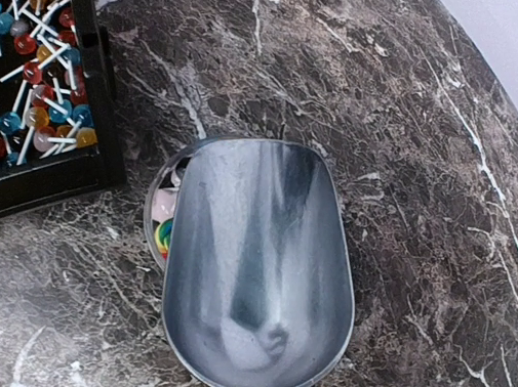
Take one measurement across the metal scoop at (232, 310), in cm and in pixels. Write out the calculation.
True span ≈ 5.7 cm
Opposite edges: (163, 310), (353, 310)
Span in pixels = 353 - 163 = 190 px
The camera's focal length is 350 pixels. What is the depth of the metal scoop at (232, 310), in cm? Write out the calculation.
Distance from the camera = focal length × true span / span in pixels = 350 × 5.7 / 190 = 10.5 cm
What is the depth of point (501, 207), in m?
0.333
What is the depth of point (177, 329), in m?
0.099
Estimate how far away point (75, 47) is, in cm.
16.8
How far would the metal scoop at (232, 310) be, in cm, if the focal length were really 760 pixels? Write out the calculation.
Distance from the camera = focal length × true span / span in pixels = 760 × 5.7 / 190 = 22.8 cm
